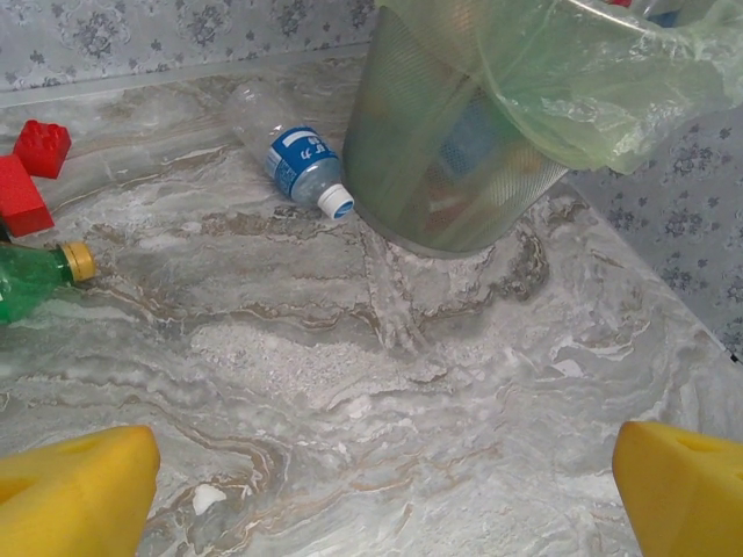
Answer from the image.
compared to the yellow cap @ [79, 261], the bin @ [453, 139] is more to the right in this shot.
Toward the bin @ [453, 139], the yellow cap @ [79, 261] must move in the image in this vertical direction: up.
